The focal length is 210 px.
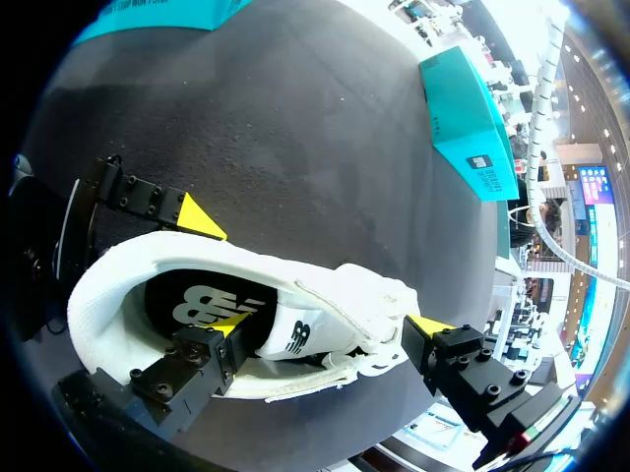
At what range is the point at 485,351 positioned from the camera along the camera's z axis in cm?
5.8

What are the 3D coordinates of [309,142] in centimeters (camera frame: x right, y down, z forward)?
(-2.0, -10.3, 19.6)

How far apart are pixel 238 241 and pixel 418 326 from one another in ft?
0.479

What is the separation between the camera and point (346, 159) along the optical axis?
8.75 inches

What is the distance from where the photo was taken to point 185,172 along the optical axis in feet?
0.436

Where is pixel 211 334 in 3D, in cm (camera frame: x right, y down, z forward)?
(-5.0, 3.9, 7.1)

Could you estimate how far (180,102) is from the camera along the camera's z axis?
120 mm

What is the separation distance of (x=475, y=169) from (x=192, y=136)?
0.515m

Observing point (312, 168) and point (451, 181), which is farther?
point (451, 181)

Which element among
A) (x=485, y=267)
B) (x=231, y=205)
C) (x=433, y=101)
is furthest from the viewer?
(x=485, y=267)

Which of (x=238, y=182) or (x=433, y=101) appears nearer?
(x=238, y=182)

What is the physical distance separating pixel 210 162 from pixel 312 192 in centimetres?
10.2

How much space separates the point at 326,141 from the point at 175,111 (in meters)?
0.161

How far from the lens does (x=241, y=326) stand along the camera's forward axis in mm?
90

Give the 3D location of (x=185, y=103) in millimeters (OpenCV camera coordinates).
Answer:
(-132, -127, 123)

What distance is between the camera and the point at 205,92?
0.132 m

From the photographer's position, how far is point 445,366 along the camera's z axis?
6.1 centimetres

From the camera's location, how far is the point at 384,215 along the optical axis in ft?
0.840

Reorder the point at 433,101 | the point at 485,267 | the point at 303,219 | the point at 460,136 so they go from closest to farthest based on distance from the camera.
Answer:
the point at 303,219
the point at 460,136
the point at 433,101
the point at 485,267

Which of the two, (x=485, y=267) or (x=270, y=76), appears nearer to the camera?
(x=270, y=76)

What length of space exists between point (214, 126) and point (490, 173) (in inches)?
20.94

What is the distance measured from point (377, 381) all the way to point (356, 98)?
16.24 inches

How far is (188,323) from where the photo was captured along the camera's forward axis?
10.0 centimetres
